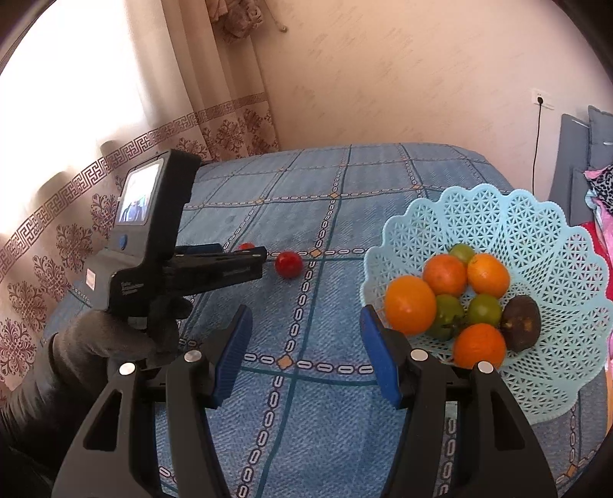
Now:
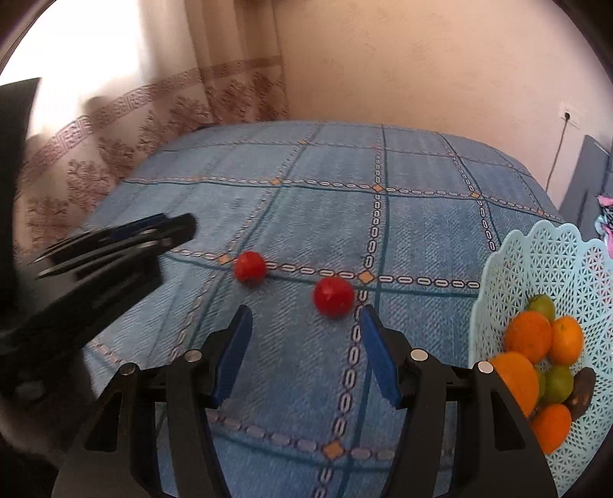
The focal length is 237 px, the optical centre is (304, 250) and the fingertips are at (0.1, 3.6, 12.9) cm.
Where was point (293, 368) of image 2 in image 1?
[261, 311]
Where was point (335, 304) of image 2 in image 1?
[287, 267]
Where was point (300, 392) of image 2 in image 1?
[264, 325]
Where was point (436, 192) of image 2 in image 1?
[381, 190]
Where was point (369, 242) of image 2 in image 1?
[320, 231]
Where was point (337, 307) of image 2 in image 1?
[289, 269]
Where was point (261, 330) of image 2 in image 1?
[243, 292]
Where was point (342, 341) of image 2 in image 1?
[295, 292]
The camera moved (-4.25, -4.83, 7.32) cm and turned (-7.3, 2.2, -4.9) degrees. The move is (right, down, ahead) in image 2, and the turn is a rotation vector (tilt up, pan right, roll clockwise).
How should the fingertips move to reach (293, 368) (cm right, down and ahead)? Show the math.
Same point in image 1: (261, 311)
Lens distortion: too large to triangulate
Estimated depth ≈ 13.4 cm
Right of the camera ≈ -0.7 cm
Down from the camera ≈ 7.3 cm
From the fingertips = (right, down, depth) - fingertips = (-0.7, 7.3, 13.4) - (0.1, 3.6, 12.9) = (-0.8, 3.7, 0.5) cm
Would the fingertips close on that exact spot? no
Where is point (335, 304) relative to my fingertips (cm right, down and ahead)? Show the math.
Same point in image 1: (287, 267)
Lens distortion: small
Without the rotation = (287, 267) rotated by (7.3, -2.2, 4.9) degrees = (278, 235)
Disparity in y = 235 - 304 = -69 px
Pixels from centre = 235 - 250 = -15 px
Depth = (focal length · move down - pixels from centre · move ahead) / disparity = (237 · (-4.83) - (-15) · 7.32) / (-69) = (-1144.71 - (-109.8)) / (-69) = -1034.91 / (-69) = 15.0 cm
Right of the camera = (x - centre x) · depth / focal length = (335 - 304) · 15.0 / 237 = 2.0 cm
Down from the camera = (y - centre y) · depth / focal length = (304 - 250) · 15.0 / 237 = 3.4 cm
From the fingertips = (right, down, depth) - fingertips = (2.0, 3.4, 15.0) - (0.1, 3.6, 12.9) = (1.9, -0.2, 2.1) cm
Would the fingertips close on that exact spot? no
